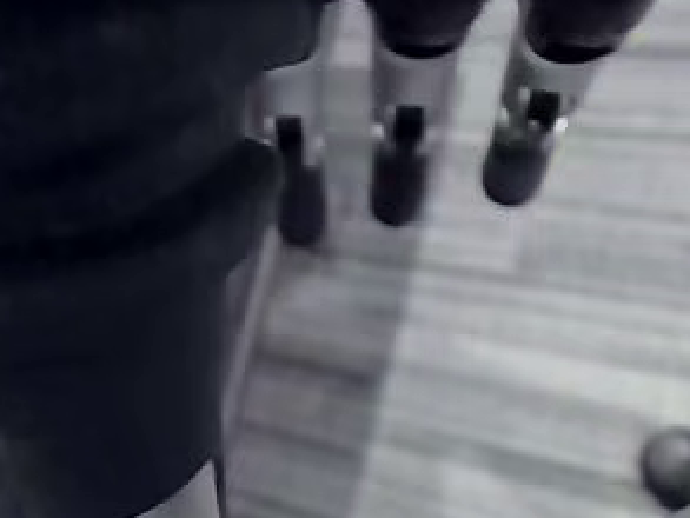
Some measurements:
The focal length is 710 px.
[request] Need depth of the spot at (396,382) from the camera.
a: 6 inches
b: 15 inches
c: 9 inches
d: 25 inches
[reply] d: 25 inches
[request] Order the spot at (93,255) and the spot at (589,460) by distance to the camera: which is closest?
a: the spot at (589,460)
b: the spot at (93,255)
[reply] b: the spot at (93,255)
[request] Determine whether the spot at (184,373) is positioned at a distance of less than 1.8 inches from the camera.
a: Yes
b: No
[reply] b: No
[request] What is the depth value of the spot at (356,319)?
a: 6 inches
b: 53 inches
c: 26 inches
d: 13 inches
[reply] c: 26 inches
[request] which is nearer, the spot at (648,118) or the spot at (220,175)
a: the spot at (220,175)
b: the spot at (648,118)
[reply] a: the spot at (220,175)
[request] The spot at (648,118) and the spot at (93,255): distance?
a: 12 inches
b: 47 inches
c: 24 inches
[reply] c: 24 inches
